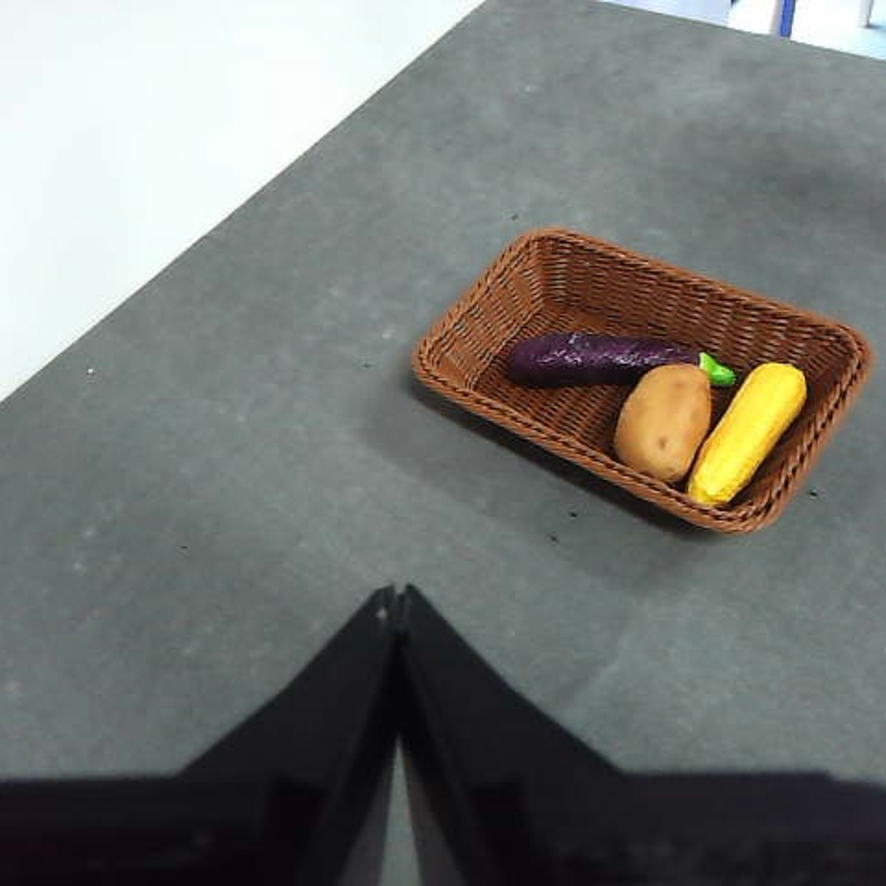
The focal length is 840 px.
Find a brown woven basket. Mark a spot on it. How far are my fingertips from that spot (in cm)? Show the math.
Where the fingertips would meet: at (395, 613), depth ≈ 13.3 cm
Brown woven basket: at (530, 296), depth ≈ 72.5 cm
Ahead = object depth − fingertip depth = 72.5 − 13.3 = 59.2 cm
Right of the fingertips ≈ 11.7 cm
Down from the fingertips ≈ -15.5 cm
Total distance = √(ahead² + right² + down²) = √(59.2² + 11.7² + (-15.5)²) = 62.3 cm
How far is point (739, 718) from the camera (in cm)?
51.8
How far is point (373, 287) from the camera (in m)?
0.815
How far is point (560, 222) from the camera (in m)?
0.816
